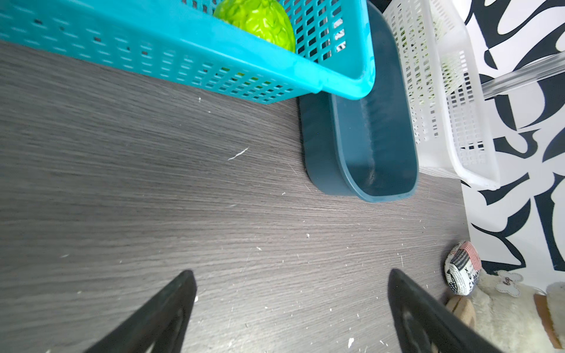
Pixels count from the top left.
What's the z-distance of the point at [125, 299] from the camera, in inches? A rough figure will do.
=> 5 inches
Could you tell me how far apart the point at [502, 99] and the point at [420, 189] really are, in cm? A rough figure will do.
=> 47 centimetres
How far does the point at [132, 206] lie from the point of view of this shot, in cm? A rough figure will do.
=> 14 centimetres
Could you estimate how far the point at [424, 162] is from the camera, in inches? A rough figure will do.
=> 11 inches
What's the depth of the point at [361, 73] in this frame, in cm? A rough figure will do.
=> 15 centimetres
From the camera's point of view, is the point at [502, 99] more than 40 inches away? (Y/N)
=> N
